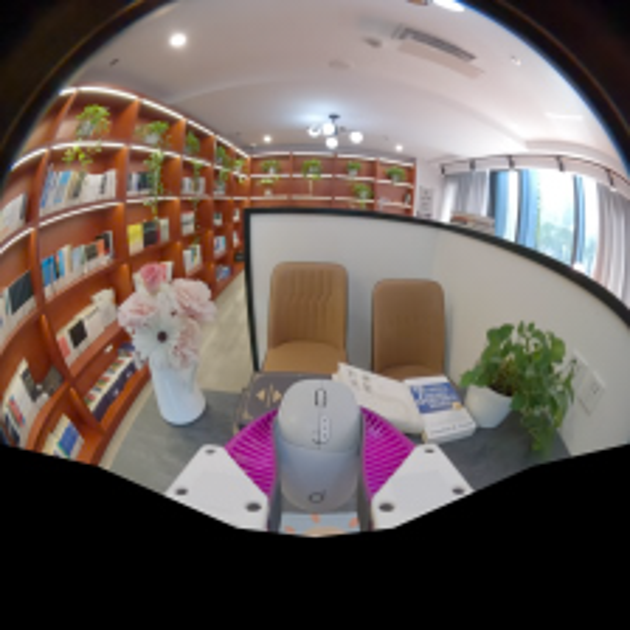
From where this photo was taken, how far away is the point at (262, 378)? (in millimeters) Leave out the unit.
556
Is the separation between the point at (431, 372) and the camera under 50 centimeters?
No
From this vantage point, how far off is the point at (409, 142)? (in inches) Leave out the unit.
107.5
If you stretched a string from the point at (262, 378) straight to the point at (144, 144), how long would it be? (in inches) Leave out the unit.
78.7
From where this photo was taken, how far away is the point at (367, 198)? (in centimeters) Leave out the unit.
411.5
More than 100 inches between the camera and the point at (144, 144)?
No
